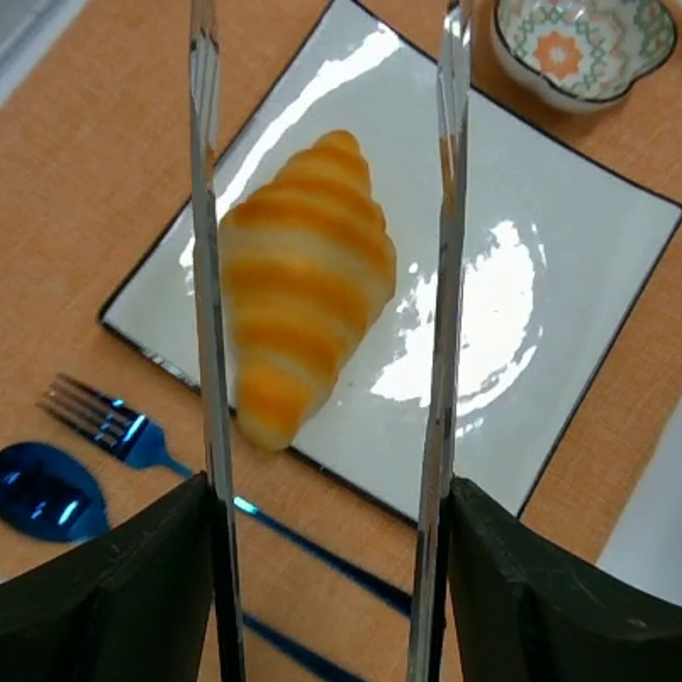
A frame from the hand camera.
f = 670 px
From the camera's view, does the small patterned bowl seen at x=579, y=51 sit to the right or to the left of the croissant? right
Given a maximum fingertip travel of 380 millimetres, is the white square plate seen at x=567, y=238 within reach of the gripper? Write 1 for yes and 0 for no. 1
To bring the small patterned bowl seen at x=579, y=51 over to the croissant, does the robot need to move it down or up in the image? down
fingertips past the croissant after moving the gripper 100 millimetres forward? Write 1 for yes and 0 for no. 0
do the fingertips overshoot the small patterned bowl seen at x=579, y=51 when the gripper goes 200 millimetres forward? Write 1 for yes and 0 for no. 0
